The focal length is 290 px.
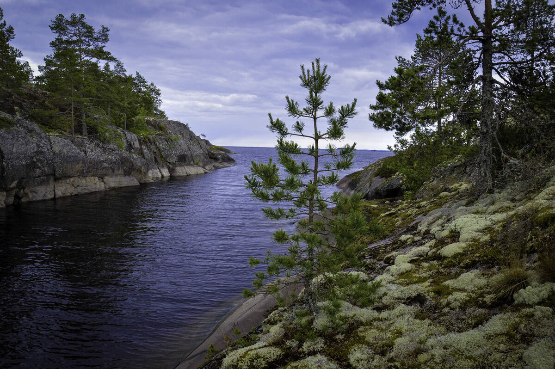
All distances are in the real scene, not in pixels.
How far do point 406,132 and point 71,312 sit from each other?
16462mm

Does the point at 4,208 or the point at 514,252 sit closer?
the point at 514,252

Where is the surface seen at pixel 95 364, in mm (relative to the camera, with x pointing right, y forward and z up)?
(-5851, 9336, -5762)

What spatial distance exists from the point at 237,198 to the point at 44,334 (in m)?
31.8

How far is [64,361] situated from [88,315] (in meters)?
2.76

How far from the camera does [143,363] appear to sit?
31.2 feet

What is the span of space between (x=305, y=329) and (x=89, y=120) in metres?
48.0

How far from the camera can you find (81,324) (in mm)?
11273

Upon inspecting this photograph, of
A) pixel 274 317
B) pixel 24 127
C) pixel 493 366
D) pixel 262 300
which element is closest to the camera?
pixel 493 366

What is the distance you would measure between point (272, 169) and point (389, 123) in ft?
31.6

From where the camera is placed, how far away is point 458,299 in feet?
21.5

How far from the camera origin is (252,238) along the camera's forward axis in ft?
76.5

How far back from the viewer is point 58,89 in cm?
4069

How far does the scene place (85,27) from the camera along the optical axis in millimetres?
46156

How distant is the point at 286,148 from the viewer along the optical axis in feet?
26.3

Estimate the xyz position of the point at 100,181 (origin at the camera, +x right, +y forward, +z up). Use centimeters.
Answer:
(-2549, 4184, 50)

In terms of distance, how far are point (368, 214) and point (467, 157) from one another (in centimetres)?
872

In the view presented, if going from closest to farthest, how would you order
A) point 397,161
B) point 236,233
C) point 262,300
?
1. point 262,300
2. point 397,161
3. point 236,233

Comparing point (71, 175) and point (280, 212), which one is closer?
point (280, 212)

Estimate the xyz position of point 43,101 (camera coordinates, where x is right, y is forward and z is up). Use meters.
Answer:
(-36.61, 45.50, 12.90)

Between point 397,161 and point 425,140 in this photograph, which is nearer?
point 425,140

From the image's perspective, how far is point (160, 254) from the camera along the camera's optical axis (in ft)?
63.0

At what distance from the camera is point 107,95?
4903 cm
